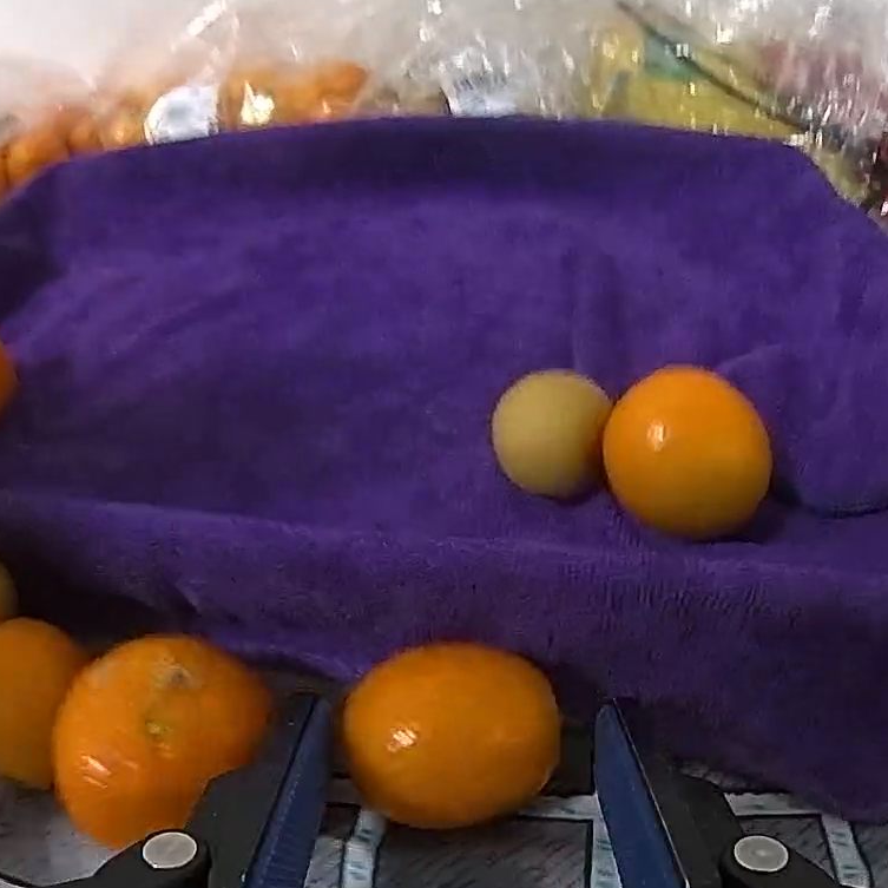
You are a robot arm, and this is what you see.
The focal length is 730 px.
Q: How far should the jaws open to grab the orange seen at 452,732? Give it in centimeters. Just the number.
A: 3.5
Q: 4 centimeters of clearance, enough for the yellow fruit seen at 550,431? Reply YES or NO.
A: YES
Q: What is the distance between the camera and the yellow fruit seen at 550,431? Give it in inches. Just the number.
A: 5.9
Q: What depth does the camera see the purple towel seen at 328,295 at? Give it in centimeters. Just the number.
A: 22.4
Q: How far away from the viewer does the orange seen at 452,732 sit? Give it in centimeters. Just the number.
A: 10.8
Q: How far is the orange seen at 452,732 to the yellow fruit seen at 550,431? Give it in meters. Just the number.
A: 0.069
